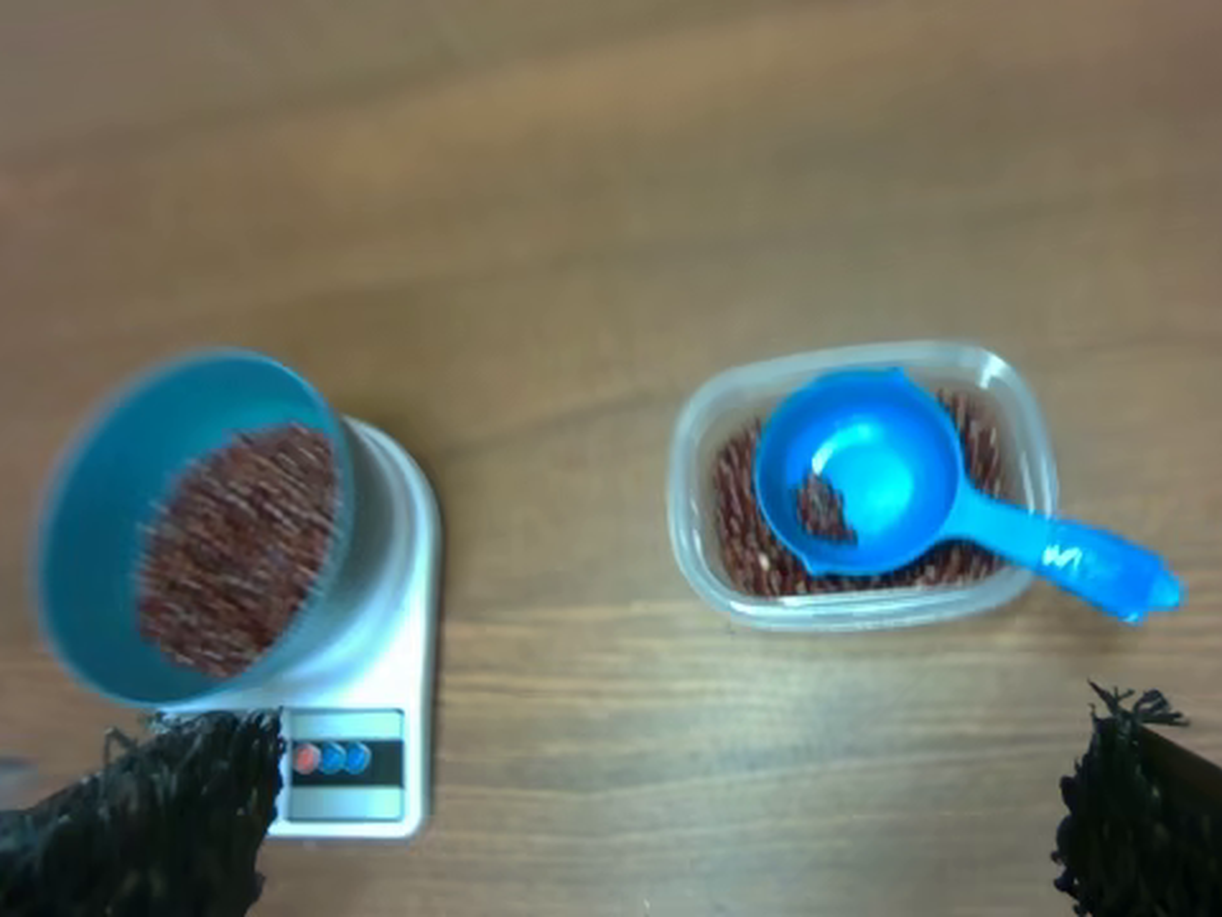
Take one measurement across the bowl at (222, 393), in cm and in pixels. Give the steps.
Physical size ≈ 16.6 cm
Edges: (170, 705), (221, 349)
Size in pixels = sqrt((221 - 170)^2 + (705 - 349)^2) = 360 px
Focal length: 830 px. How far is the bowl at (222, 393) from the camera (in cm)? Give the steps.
Distance from the camera = focal length * physical size / size in pixels = 830 * 16.6 / 360 = 38.3 cm
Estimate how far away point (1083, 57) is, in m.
0.464
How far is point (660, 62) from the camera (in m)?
0.524
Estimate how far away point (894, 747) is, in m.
0.385
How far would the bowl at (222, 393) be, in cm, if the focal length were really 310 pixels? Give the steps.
Distance from the camera = focal length * physical size / size in pixels = 310 * 16.6 / 360 = 14.3 cm
